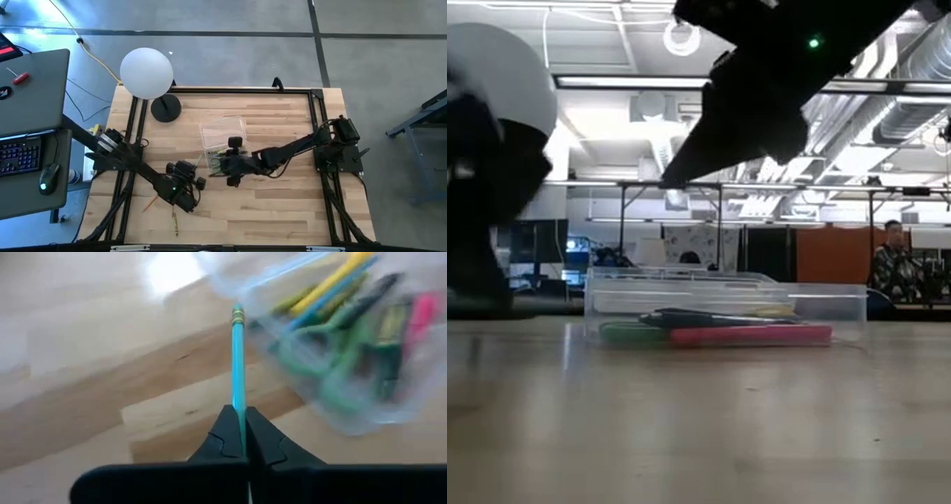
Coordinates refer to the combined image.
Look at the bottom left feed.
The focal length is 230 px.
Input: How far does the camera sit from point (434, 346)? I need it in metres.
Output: 0.206 m
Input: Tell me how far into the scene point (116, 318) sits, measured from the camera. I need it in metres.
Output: 0.190 m
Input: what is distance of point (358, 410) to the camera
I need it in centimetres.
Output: 16.4 cm
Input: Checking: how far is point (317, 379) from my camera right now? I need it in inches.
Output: 6.7 in
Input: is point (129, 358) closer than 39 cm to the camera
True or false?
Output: true
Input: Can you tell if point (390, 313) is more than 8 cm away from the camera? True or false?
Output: true
